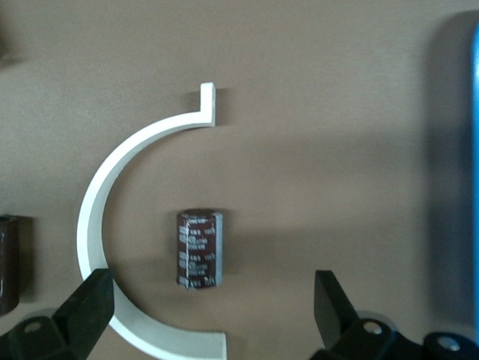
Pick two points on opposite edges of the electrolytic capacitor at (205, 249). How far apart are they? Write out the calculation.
Actual size ≈ 2.8 cm
Endpoints: (177, 249), (222, 249)
Size in the image = 222 - 177 = 45 px
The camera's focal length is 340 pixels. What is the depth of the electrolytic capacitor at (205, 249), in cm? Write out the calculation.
Depth = focal length * actual size / size in the image = 340 * 2.8 / 45 = 21.2 cm
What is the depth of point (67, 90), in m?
0.233
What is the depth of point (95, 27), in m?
0.230
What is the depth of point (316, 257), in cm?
24.3
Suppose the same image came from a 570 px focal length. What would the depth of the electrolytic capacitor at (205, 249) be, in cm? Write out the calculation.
Depth = focal length * actual size / size in the image = 570 * 2.8 / 45 = 35.5 cm
